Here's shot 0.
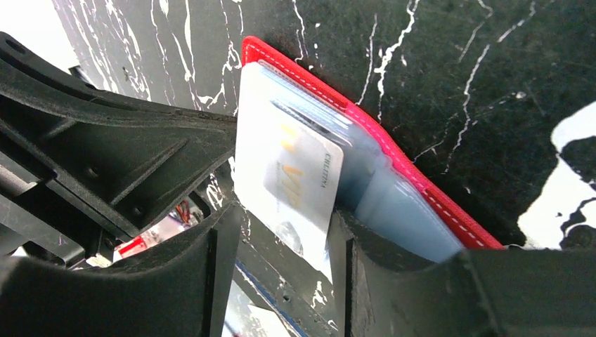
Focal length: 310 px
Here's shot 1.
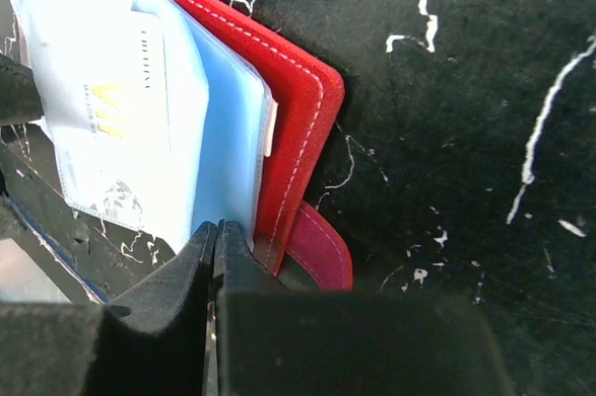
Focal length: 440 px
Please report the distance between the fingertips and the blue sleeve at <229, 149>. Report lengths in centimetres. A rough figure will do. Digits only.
4
